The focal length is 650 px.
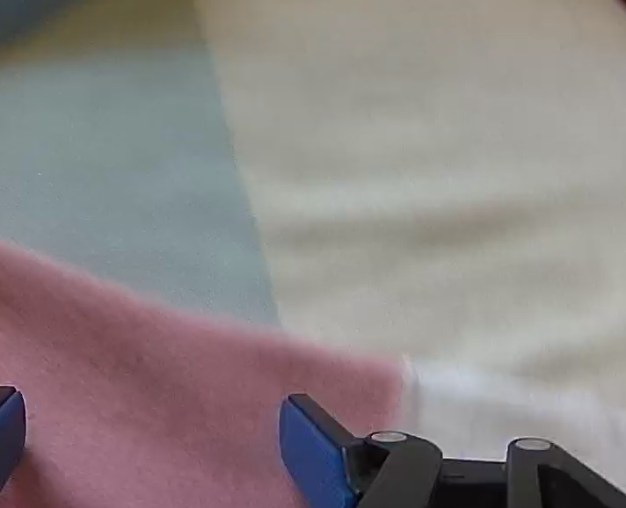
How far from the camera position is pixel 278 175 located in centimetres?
22.9

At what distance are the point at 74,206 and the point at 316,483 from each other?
134 millimetres

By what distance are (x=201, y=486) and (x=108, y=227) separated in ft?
0.296

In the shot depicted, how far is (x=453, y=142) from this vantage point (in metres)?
0.261

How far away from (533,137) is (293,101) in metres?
0.109

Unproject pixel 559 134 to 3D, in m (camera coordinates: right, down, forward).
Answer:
(0.115, -0.053, 0.282)

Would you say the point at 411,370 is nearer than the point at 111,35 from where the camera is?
Yes

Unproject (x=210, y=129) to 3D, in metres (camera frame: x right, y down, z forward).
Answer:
(-0.037, -0.046, 0.236)

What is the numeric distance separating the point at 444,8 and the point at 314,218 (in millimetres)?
172

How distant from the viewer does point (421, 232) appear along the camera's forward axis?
228mm

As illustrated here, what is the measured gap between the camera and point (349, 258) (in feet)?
0.704

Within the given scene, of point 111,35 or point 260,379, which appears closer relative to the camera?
point 260,379

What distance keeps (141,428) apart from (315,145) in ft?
0.417

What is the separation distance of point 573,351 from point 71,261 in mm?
167

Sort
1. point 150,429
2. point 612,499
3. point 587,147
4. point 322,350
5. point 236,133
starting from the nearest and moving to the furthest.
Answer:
point 612,499 → point 150,429 → point 322,350 → point 236,133 → point 587,147

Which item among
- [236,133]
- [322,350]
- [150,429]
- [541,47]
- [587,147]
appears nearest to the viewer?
[150,429]

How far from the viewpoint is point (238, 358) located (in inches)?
6.99

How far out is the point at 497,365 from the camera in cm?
20.1

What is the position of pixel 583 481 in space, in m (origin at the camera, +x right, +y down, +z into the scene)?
(0.041, 0.032, 0.086)

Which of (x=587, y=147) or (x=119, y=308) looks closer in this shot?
(x=119, y=308)

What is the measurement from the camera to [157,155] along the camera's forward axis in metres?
0.224

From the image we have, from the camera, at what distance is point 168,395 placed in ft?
0.545

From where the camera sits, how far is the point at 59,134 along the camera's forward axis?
8.67 inches
